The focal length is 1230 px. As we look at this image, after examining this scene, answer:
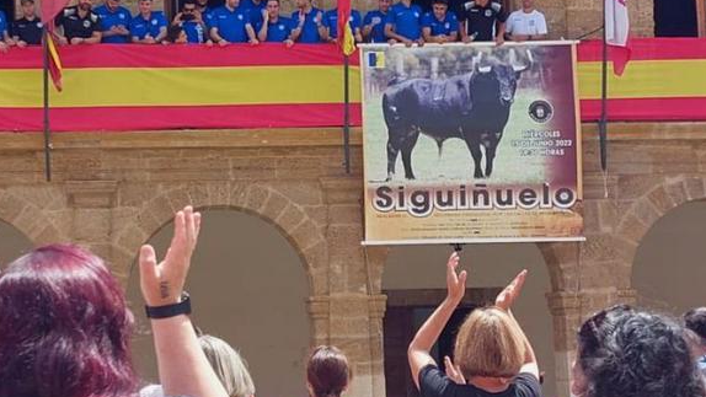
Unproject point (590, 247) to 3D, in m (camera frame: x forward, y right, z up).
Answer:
(12.81, 2.42, -0.50)

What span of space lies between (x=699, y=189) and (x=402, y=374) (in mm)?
4374

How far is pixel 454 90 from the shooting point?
40.6 feet

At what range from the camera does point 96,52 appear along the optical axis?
39.1 feet

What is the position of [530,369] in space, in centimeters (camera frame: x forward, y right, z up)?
(418, 59, -57)

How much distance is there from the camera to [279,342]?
14.8 m

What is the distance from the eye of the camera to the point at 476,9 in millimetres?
12957

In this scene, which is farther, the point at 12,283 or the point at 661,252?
the point at 661,252

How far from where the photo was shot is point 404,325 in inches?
596

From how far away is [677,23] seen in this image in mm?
15642

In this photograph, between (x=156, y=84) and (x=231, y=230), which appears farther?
(x=231, y=230)

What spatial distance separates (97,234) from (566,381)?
5.11 metres

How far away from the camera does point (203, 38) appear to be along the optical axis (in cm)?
1251

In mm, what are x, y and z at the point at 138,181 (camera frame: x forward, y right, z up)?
(12331, -2172, 175)

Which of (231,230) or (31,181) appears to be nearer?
(31,181)

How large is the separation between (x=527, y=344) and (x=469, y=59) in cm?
843

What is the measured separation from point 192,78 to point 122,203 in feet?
4.76

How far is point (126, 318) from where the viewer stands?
77.2 inches

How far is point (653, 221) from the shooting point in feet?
42.8

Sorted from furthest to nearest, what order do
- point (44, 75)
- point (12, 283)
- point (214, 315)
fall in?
point (214, 315), point (44, 75), point (12, 283)

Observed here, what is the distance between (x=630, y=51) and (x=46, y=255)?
37.0 feet

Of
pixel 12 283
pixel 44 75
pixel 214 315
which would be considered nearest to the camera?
pixel 12 283

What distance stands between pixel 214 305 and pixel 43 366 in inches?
510
